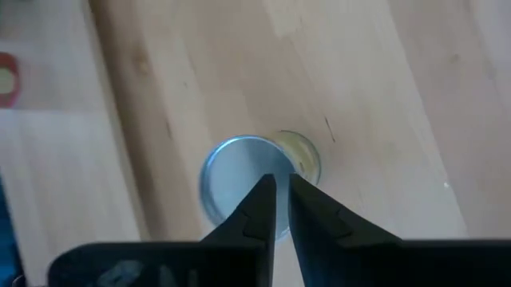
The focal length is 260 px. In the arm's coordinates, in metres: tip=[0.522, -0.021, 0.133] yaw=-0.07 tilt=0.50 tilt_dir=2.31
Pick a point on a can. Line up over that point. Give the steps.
Can: pixel (226, 180)
Where the gripper would land: (320, 160)
Offset right in the picture: about -0.036 m
Offset up in the picture: about -0.004 m
Picture right, in the arm's axes = (cos(yaw), sin(yaw)) = (cos(-0.07), sin(-0.07)) = (0.998, -0.070)
Picture up, in the arm's axes = (-sin(yaw), cos(yaw)) = (0.070, 0.998)
Move = offset right * picture right + offset up * picture up = -0.036 * (0.998, -0.070) + (-0.004) * (0.070, 0.998) = (-0.036, -0.001) m
Goal = tip + move = (0.522, -0.021) + (-0.036, -0.001) = (0.486, -0.022) m
Length of the move = sqrt((-0.036)^2 + (-0.001)^2) = 0.036 m
Lined up to begin with (within 0.02 m)? 0.036 >= 0.02, so no
